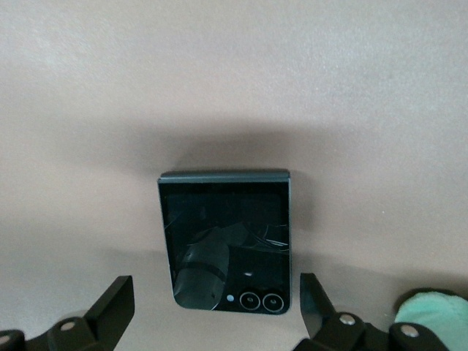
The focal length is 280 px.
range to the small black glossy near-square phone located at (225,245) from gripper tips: 2.4 cm
